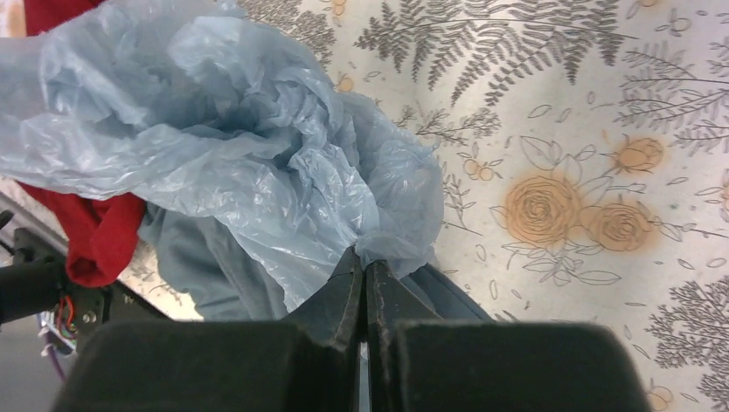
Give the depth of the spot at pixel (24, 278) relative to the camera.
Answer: 0.418 m.
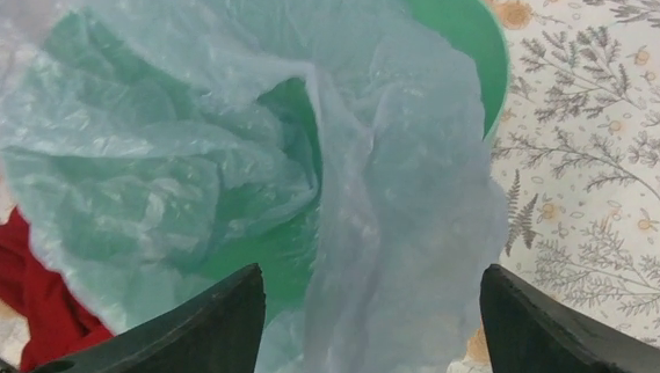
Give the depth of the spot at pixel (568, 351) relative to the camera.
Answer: 0.077 m.
